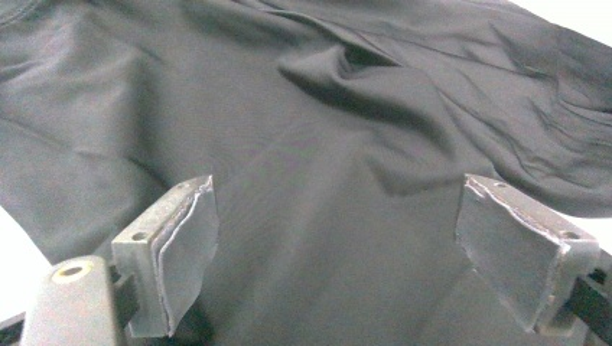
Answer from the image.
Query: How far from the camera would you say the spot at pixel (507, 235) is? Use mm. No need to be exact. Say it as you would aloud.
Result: seventy-three millimetres
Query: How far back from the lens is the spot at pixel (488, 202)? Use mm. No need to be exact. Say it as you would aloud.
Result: eighty millimetres
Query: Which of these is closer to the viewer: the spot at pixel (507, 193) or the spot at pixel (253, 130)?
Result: the spot at pixel (507, 193)
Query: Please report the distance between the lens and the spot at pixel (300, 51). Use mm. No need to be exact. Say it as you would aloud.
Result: two hundred six millimetres
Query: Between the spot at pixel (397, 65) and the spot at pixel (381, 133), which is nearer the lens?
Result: the spot at pixel (381, 133)
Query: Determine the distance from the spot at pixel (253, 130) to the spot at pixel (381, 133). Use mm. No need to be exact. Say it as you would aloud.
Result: seventy-four millimetres
